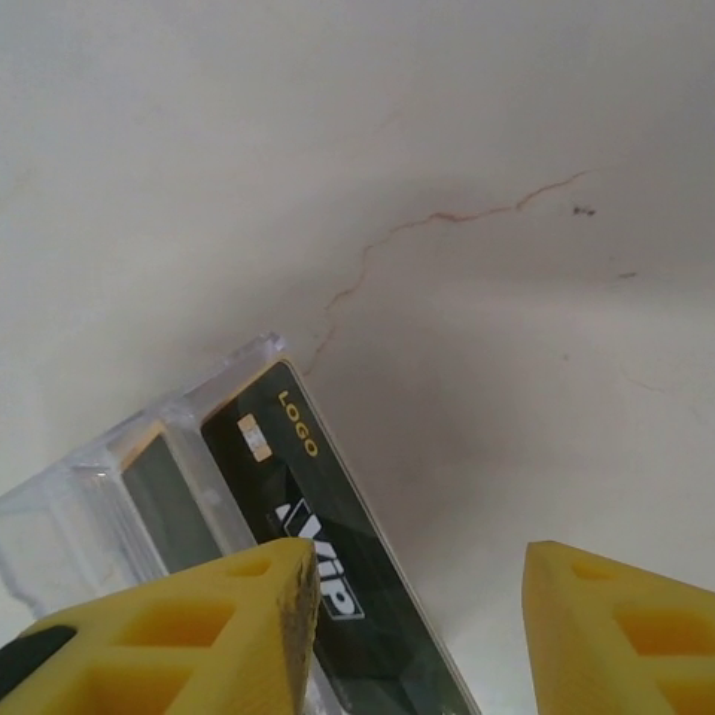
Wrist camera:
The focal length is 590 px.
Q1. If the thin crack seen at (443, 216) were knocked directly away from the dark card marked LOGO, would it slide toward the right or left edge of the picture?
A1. right

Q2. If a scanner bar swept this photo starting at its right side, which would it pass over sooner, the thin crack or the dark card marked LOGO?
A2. the thin crack

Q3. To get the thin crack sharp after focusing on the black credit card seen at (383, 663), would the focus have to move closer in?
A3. no

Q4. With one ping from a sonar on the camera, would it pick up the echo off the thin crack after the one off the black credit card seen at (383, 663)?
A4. yes

